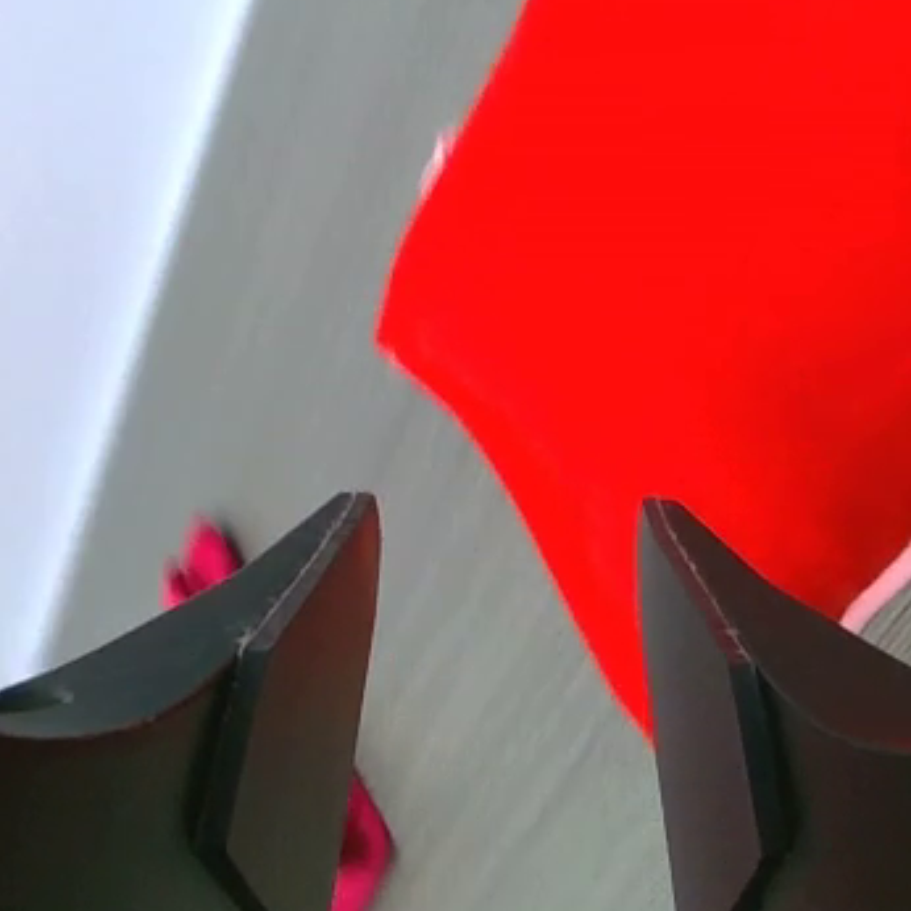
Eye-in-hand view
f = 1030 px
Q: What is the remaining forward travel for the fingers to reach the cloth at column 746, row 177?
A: roughly 5 in
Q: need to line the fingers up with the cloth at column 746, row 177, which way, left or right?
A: right
